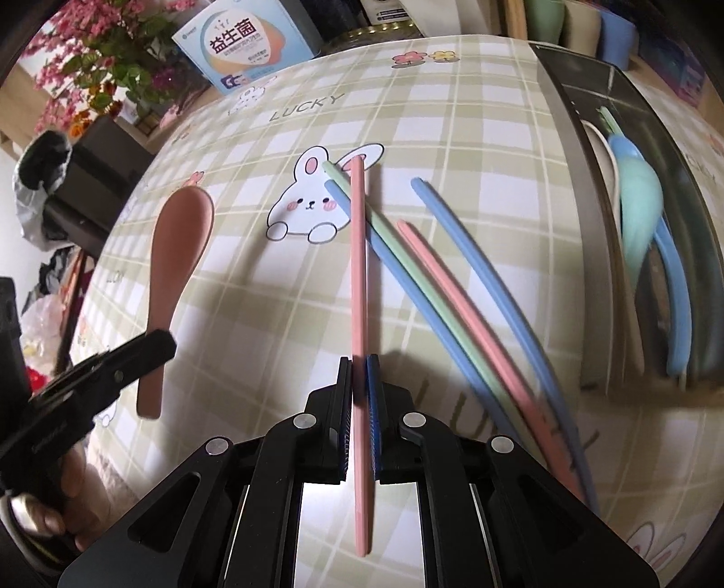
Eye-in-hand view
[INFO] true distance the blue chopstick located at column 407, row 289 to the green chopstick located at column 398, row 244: 2.7 cm
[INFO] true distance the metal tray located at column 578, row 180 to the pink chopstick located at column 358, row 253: 13.4 cm
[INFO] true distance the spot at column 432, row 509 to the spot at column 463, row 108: 24.3 cm
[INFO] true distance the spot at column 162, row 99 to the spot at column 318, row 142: 96.0 cm
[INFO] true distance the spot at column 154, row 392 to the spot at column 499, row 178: 24.3 cm
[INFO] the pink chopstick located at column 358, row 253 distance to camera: 14.7 cm
